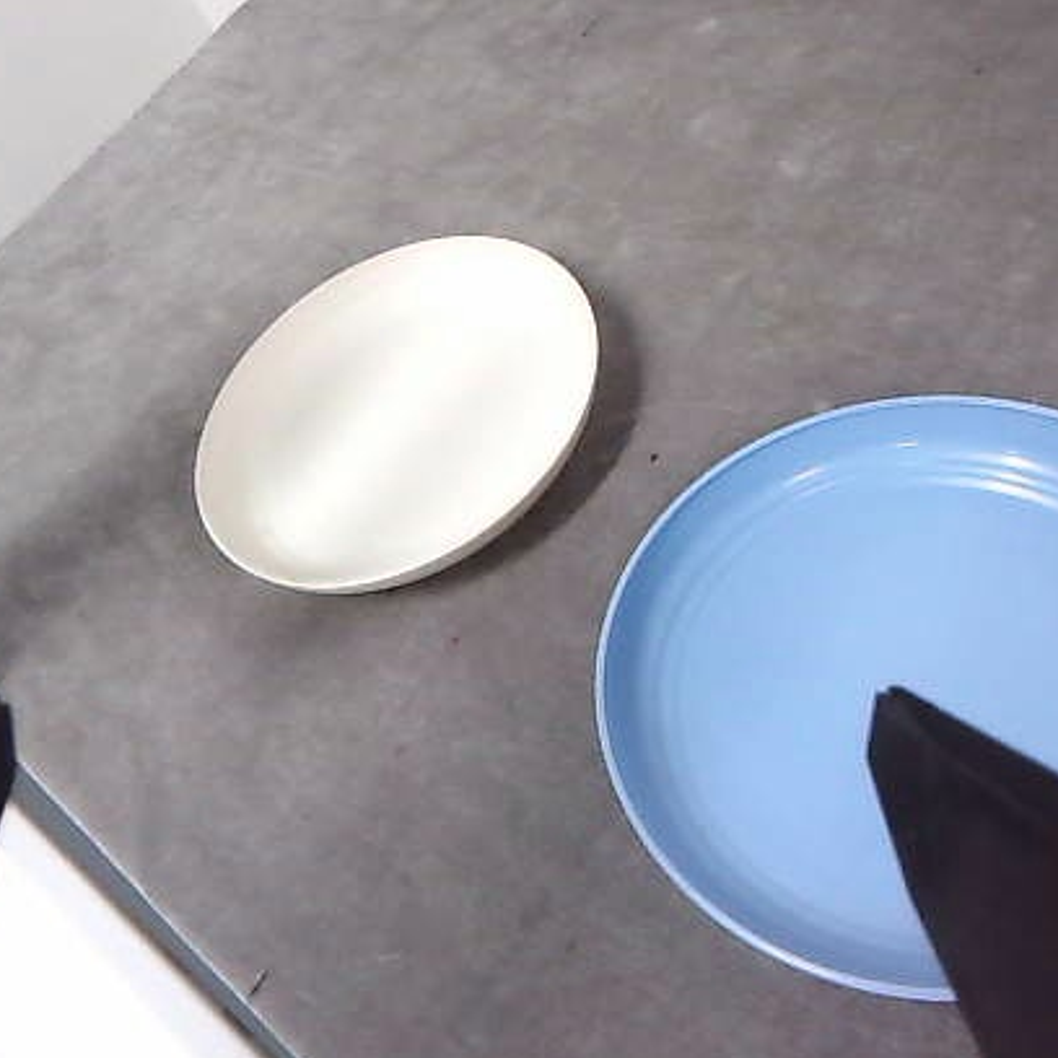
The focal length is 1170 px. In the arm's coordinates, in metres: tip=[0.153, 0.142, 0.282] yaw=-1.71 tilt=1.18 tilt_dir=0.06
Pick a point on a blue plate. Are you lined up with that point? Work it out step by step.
Blue plate: at (940, 675)
Spot straight below the gripper: below the image
Gap right in the image ≈ 0.050 m
Gap up in the image ≈ 0.140 m
Image right, in the arm's axes = (cos(yaw), sin(yaw)) = (cos(-1.71), sin(-1.71)) = (-0.139, -0.990)
Image up, in the arm's axes = (-sin(yaw), cos(yaw)) = (0.990, -0.139)
Move = gap right · image right + gap up · image up = 0.050 · (-0.139, -0.990) + 0.140 · (0.990, -0.139) = (0.132, -0.069) m
New position = tip + move = (0.153, 0.142) + (0.132, -0.069) = (0.285, 0.073) m
Length of the move = √(0.132² + (-0.069)²) = 0.149 m
Lined up (within 0.02 m)? 0.149 ≥ 0.02, so no
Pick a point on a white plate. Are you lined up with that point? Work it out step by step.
White plate: at (398, 408)
Spot straight below the gripper: below the image
Gap right in the image ≈ -0.139 m
Gap up in the image ≈ 0.330 m
Image right, in the arm's axes = (cos(yaw), sin(yaw)) = (cos(-1.71), sin(-1.71)) = (-0.139, -0.990)
Image up, in the arm's axes = (-sin(yaw), cos(yaw)) = (0.990, -0.139)
Move = gap right · image right + gap up · image up = -0.139 · (-0.139, -0.990) + 0.330 · (0.990, -0.139) = (0.346, 0.092) m
New position = tip + move = (0.153, 0.142) + (0.346, 0.092) = (0.499, 0.234) m
Length of the move = √(0.346² + 0.092²) = 0.358 m
Lined up (within 0.02 m)? 0.358 ≥ 0.02, so no
